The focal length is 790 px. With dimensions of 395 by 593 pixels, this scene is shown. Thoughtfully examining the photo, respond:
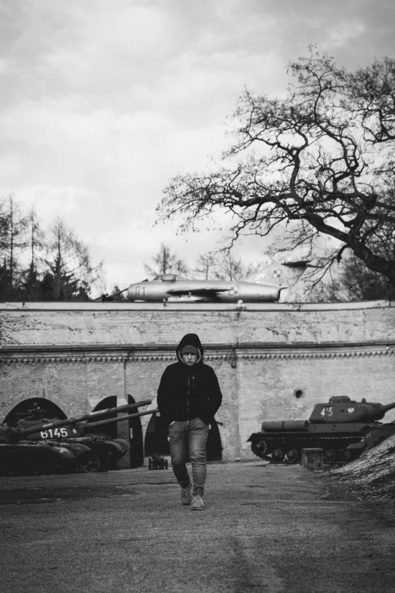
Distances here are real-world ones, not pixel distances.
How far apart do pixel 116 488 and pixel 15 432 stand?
11.0 m

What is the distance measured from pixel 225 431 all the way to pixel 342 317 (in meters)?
7.44

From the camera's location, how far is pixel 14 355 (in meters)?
32.0

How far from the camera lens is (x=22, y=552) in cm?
586

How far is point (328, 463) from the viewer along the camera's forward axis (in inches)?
932

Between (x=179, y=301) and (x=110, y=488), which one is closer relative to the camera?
(x=110, y=488)

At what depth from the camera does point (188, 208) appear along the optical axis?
54.4ft

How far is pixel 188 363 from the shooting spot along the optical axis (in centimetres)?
848

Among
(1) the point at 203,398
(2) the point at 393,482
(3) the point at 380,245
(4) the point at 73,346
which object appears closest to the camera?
(1) the point at 203,398

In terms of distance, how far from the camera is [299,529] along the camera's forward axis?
22.2 feet

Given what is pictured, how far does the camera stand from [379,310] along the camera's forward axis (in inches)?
1396

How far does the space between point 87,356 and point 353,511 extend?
25.1m

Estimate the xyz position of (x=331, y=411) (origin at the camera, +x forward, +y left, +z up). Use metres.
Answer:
(27.81, -4.71, -4.06)

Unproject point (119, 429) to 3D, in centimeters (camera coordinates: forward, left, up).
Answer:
(3064, 302, -515)

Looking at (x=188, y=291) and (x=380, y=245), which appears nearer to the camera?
(x=380, y=245)

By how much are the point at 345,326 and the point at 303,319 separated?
6.38 feet

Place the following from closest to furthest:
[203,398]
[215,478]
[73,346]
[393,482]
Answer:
[203,398] → [393,482] → [215,478] → [73,346]

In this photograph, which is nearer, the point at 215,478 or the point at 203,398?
the point at 203,398

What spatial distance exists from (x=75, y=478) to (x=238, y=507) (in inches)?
383

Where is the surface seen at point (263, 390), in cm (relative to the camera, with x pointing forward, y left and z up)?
(3406, -286, -406)

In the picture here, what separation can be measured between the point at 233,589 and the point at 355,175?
13.2m

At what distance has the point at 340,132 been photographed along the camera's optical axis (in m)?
16.5

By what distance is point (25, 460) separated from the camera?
2228cm
